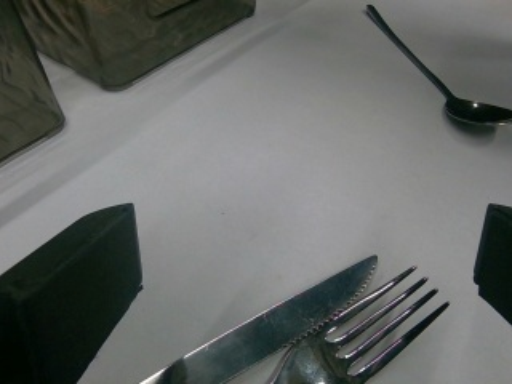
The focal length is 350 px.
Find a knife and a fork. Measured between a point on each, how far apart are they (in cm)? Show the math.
Knife: pixel (295, 317), depth ~ 13.0 cm
Fork: pixel (319, 362), depth ~ 12.2 cm
Difference in the image plane ~ 1.5 cm
Depth difference = 13.0 - 12.2 = 0.8 cm
Total distance = sqrt(difference in the image plane**2 + depth difference**2) = sqrt(1.5**2 + 0.8**2) = 1.7 cm
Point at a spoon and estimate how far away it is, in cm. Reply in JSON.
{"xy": [474, 112], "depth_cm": 21.4}
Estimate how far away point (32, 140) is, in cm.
17.1
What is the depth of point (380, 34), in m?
0.290
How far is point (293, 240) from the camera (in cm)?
15.5
